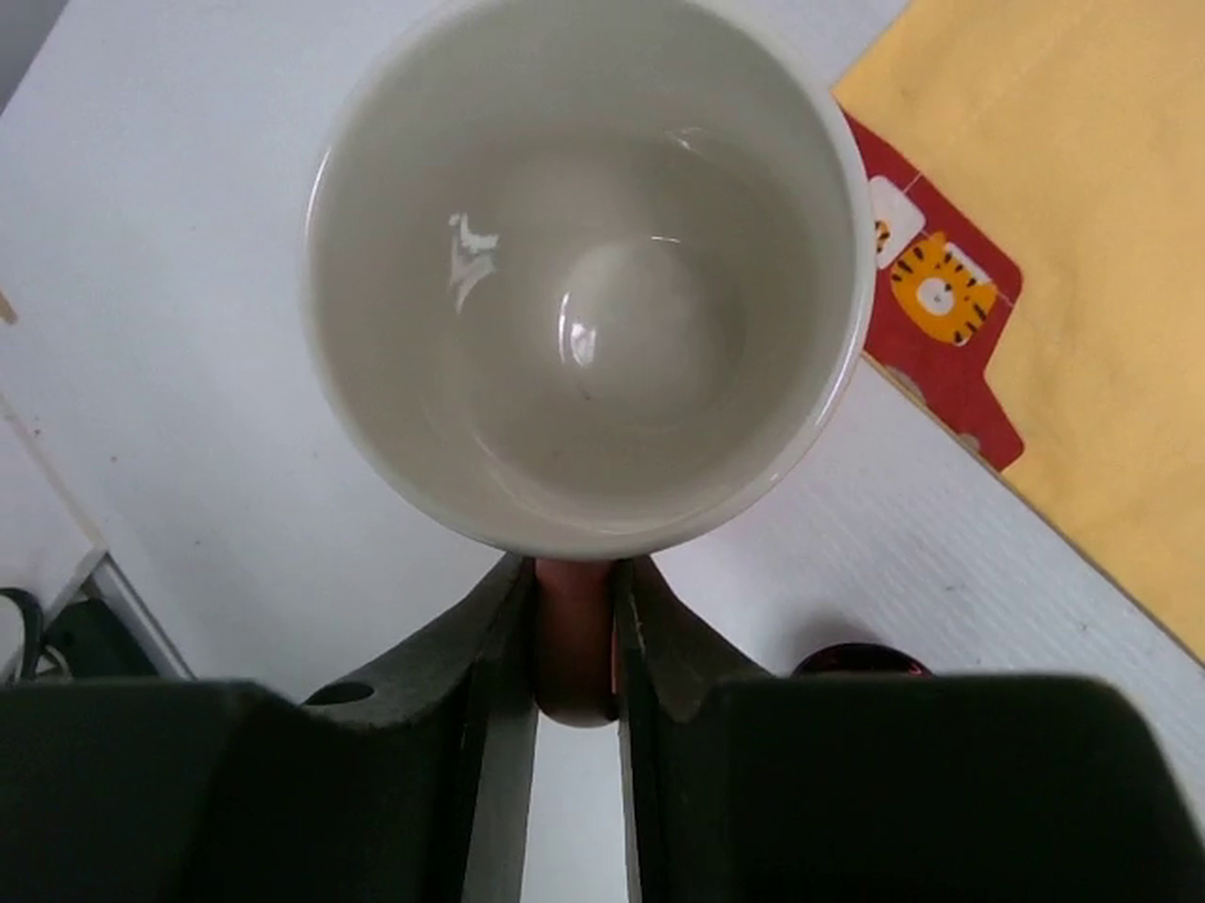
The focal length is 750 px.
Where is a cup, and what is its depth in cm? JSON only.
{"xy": [592, 236], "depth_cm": 14.3}
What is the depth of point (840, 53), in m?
0.18
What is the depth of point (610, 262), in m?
0.15
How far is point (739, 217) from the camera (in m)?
0.13
